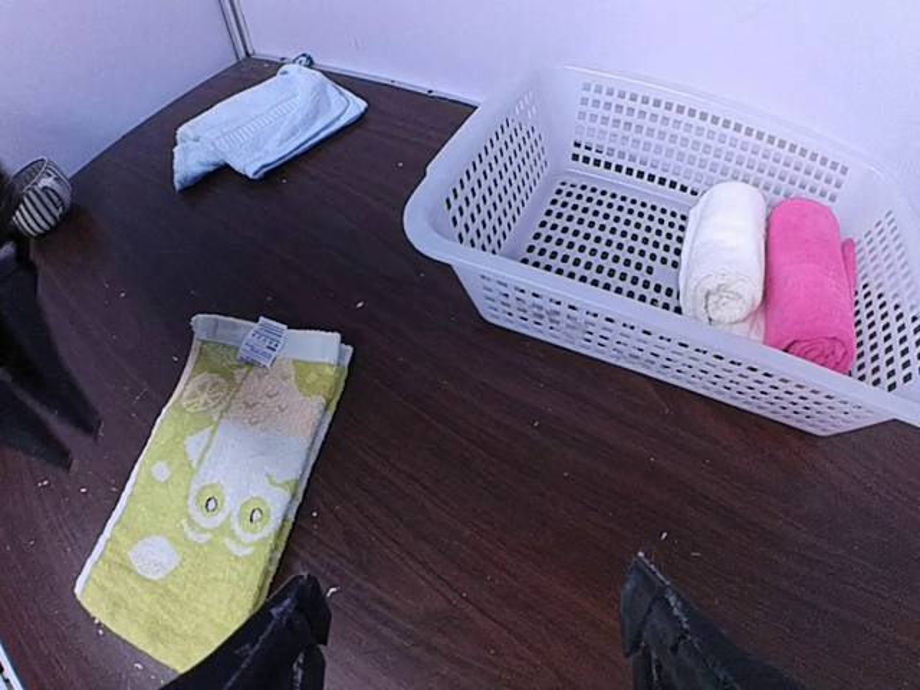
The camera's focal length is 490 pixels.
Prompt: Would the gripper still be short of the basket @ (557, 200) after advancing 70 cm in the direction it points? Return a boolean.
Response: false

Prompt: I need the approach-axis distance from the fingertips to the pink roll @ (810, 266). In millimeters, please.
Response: I'd say 214 mm.

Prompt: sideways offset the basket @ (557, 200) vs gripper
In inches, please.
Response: 3.0 in to the right to line up with the basket @ (557, 200).

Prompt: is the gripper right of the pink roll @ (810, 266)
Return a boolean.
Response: false

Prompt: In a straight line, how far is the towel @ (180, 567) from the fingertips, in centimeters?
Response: About 25.0 cm straight-line.

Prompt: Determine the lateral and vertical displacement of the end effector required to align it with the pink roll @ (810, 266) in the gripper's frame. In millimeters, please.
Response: To line the gripper up with the pink roll @ (810, 266) in its own frame, it should move 236 mm to the right and 24 mm up.

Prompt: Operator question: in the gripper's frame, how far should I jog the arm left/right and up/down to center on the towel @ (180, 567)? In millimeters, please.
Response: Aligning the claw with the towel @ (180, 567) in the gripper's frame takes 180 mm to the left and 139 mm down.

